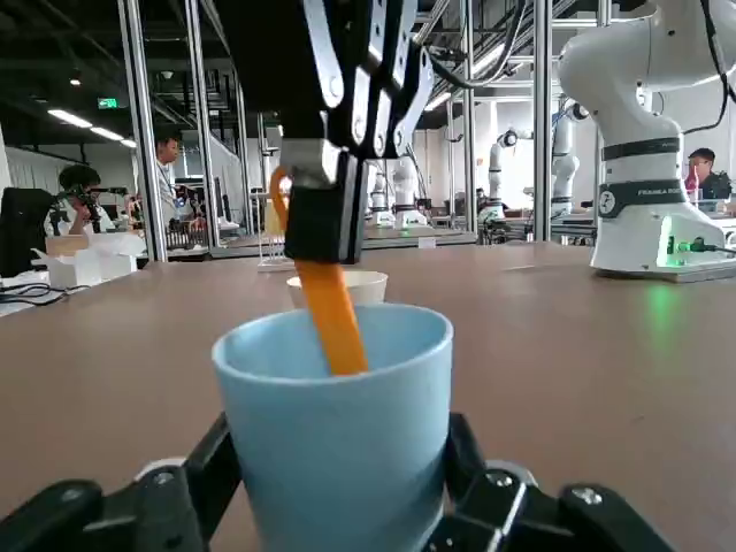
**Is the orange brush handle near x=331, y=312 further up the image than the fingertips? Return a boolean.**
true

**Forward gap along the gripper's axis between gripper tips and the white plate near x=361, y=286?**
33.3 centimeters

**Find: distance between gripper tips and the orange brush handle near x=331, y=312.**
4.2 centimeters

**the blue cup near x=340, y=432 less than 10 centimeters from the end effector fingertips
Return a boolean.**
true

